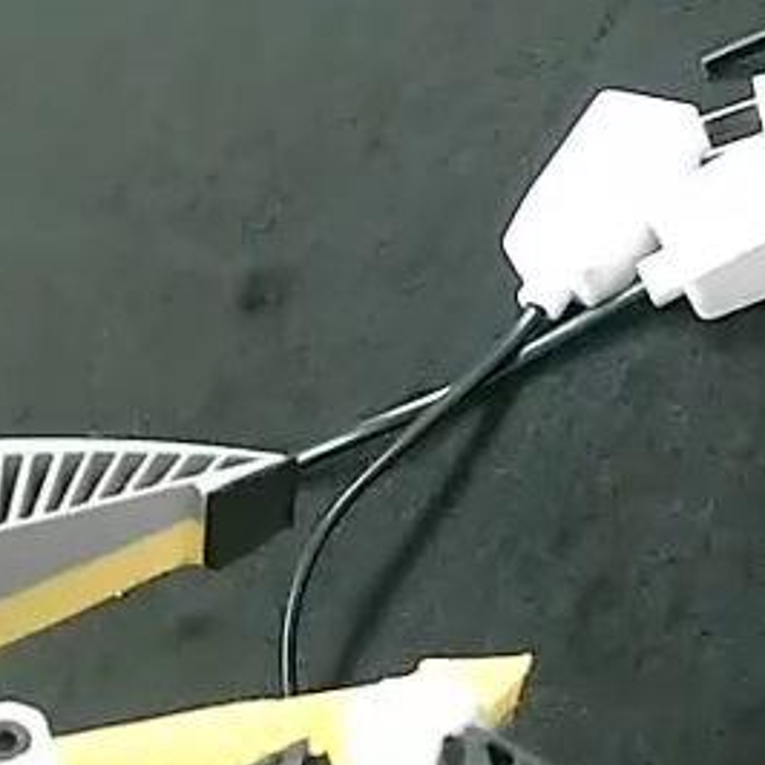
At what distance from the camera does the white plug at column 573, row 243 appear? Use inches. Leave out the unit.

11.9

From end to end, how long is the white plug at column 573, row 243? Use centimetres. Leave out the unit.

5.7

